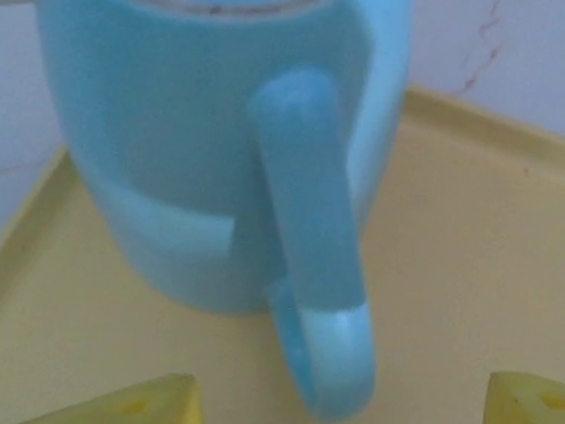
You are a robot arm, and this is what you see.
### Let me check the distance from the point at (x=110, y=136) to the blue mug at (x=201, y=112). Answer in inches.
0.9 inches

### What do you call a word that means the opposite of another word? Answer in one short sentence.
It is called an antonym.

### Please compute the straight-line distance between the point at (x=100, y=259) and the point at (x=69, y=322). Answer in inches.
0.7 inches

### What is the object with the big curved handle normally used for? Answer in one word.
Drinking

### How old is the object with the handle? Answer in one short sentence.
The photo doesn't show how old it is.

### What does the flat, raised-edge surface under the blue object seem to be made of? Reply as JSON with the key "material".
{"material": "plastic"}

